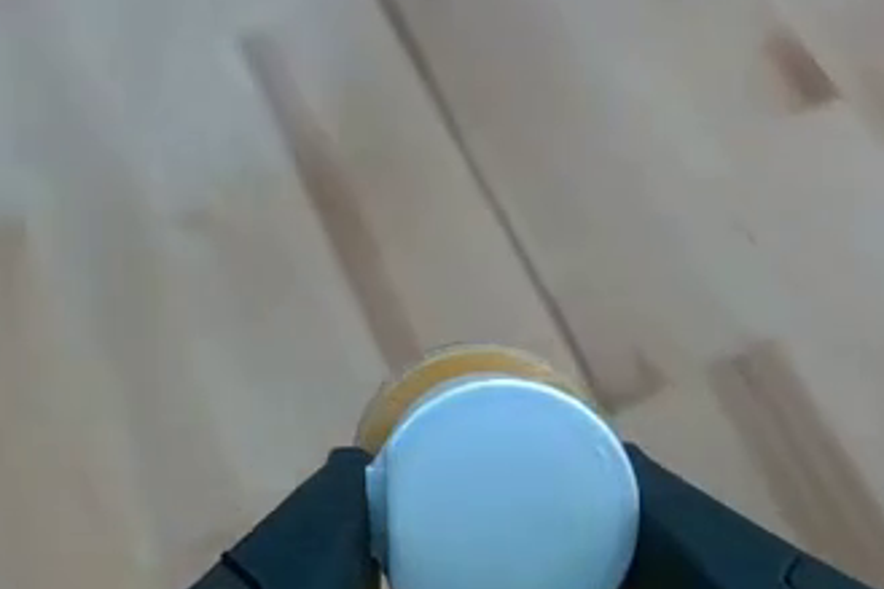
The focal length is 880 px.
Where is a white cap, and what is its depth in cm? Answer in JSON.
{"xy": [498, 480], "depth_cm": 8.5}
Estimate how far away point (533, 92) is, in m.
0.236
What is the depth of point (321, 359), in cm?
23.7
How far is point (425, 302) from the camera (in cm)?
23.1
